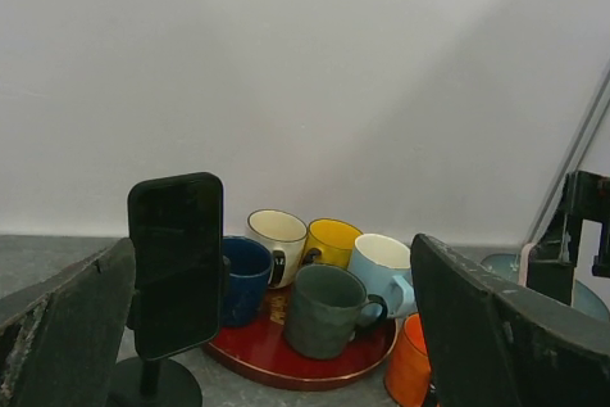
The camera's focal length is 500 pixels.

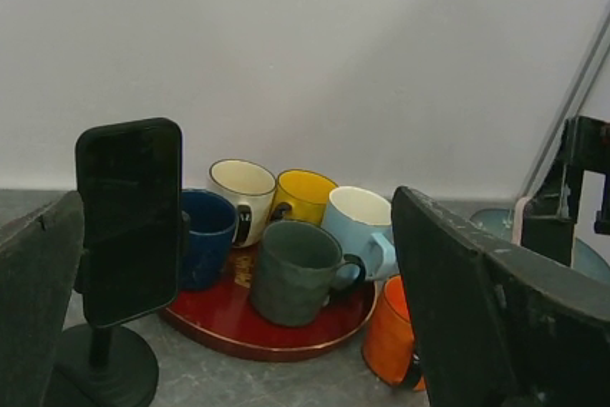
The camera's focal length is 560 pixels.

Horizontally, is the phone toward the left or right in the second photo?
Left.

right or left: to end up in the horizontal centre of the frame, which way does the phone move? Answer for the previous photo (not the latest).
Right.

